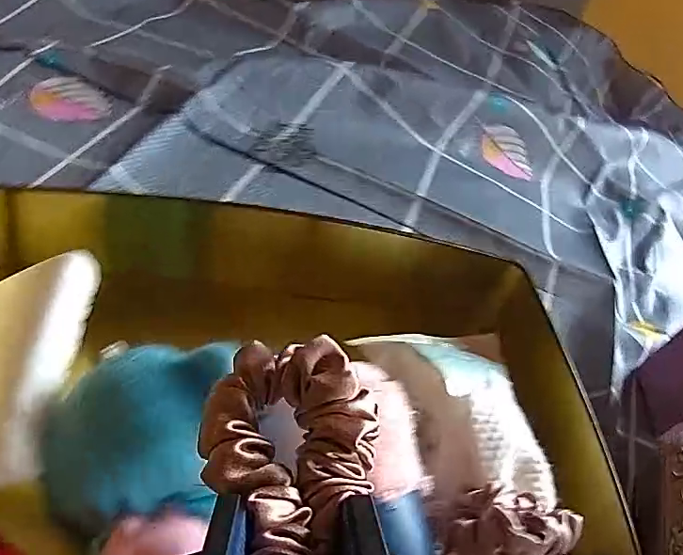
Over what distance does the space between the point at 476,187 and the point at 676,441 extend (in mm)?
255

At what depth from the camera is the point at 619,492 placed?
0.708 feet

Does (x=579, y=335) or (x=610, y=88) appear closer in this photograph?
(x=579, y=335)

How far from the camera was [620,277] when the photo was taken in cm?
45.7

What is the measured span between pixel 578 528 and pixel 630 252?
1.264 feet

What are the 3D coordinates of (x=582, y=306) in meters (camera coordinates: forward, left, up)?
(0.373, -0.166, -0.016)

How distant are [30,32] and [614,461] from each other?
0.551 meters

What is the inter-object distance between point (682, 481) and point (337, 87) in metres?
0.368

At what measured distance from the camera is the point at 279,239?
27.4cm

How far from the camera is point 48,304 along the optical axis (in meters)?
0.195

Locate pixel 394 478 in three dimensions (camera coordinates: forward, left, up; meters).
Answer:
(0.177, -0.018, -0.064)

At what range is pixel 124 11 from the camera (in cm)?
49.6

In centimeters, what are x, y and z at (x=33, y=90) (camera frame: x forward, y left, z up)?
(36.2, 21.8, 14.3)

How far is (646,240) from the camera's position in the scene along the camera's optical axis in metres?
0.522

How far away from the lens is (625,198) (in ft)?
1.837

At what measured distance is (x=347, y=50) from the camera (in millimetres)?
537

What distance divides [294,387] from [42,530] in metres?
0.125

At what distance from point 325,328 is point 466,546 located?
0.139m

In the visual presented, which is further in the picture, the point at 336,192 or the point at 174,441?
the point at 336,192

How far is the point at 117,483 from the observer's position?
0.497ft

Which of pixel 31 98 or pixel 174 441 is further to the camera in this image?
pixel 31 98

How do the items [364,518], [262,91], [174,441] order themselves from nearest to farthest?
[364,518]
[174,441]
[262,91]

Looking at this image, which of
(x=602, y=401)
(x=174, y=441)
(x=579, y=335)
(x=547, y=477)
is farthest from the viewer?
(x=579, y=335)
